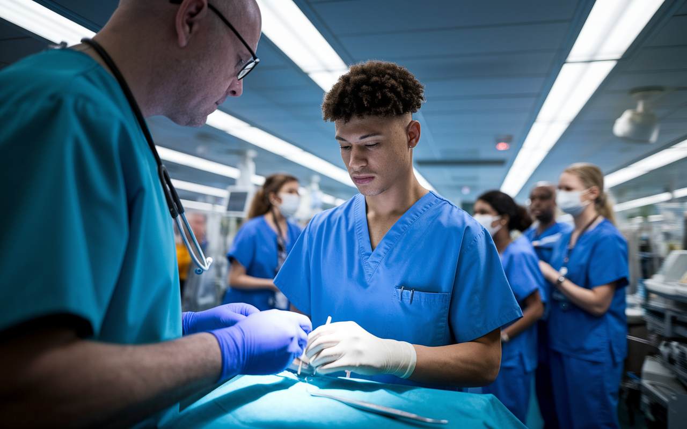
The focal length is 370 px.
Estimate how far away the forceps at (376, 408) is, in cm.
81.1
